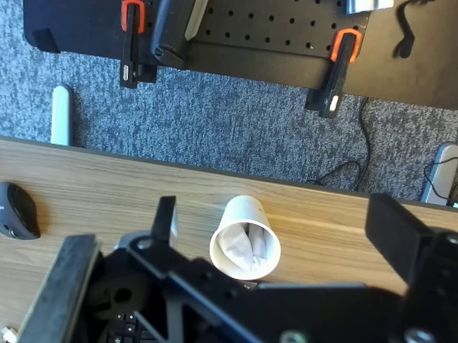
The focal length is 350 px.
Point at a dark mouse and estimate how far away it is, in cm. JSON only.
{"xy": [12, 208], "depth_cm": 54.5}
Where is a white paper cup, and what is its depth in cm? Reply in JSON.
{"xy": [243, 211], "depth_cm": 47.3}
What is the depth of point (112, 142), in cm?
130.7
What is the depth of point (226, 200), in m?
0.542
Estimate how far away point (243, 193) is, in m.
0.534
